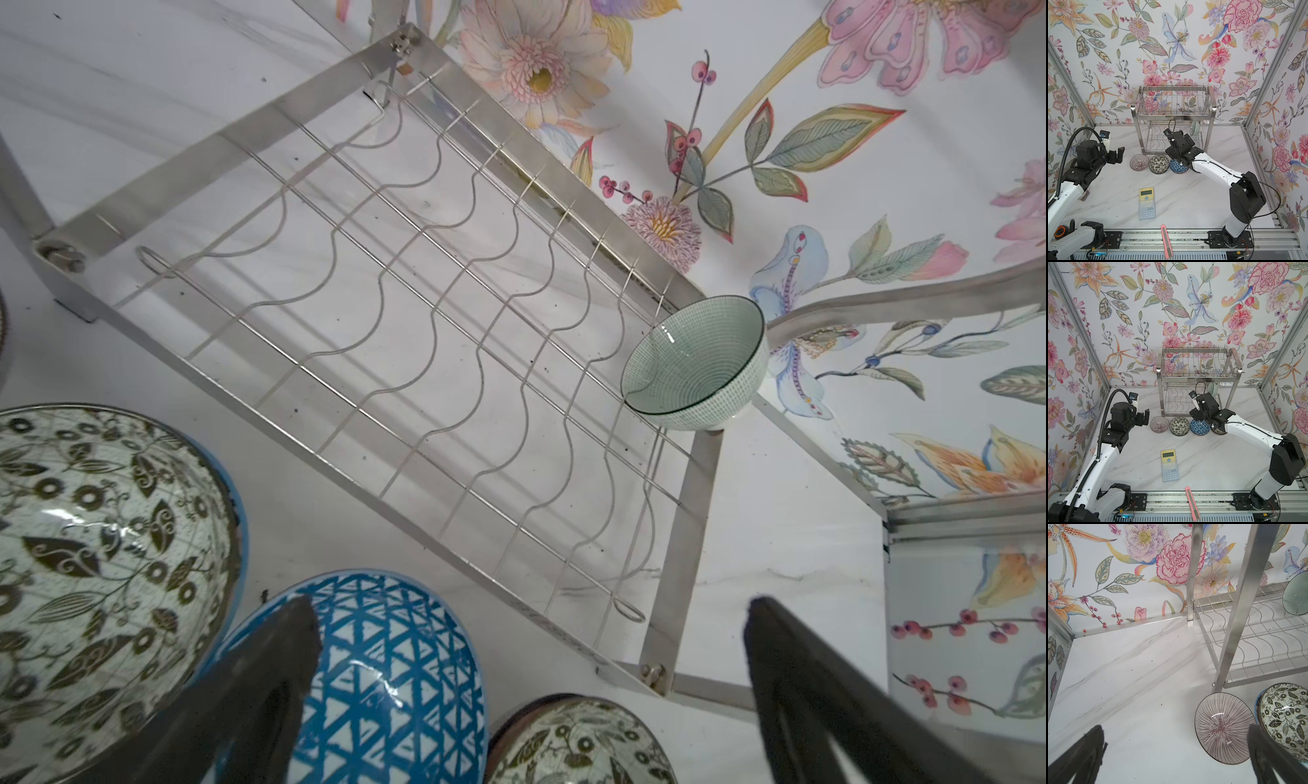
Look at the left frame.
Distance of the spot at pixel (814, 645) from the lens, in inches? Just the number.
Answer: 3
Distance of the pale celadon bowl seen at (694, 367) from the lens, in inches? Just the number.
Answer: 14
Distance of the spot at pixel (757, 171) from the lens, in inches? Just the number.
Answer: 15
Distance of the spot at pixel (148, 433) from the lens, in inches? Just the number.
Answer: 7
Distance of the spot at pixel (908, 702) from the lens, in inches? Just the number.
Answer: 19
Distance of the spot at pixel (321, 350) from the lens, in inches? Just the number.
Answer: 11
